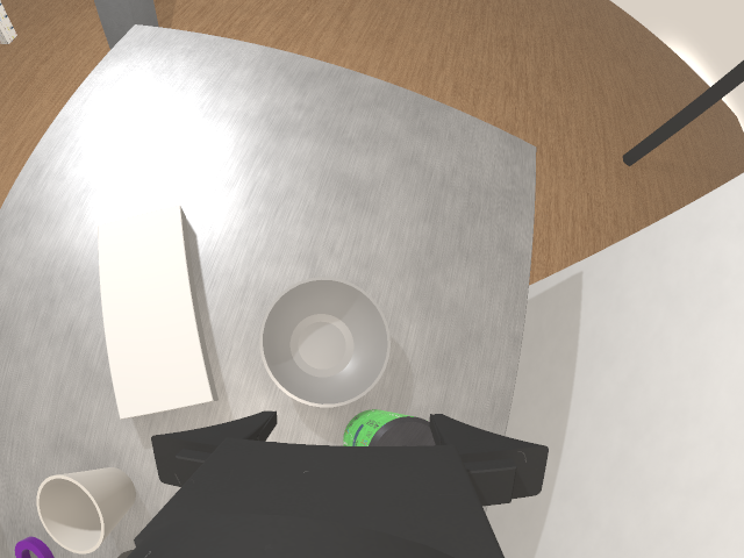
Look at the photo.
For this image, determine the depth of the box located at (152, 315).
Depth: 331 millimetres.
what is distance of the cup to the camera
Maybe 236 millimetres.
i need the depth for the bowl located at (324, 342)
Looks like 392 millimetres.
Should the TCP slide left or right to align with the bowl?
It's left for the bowl.
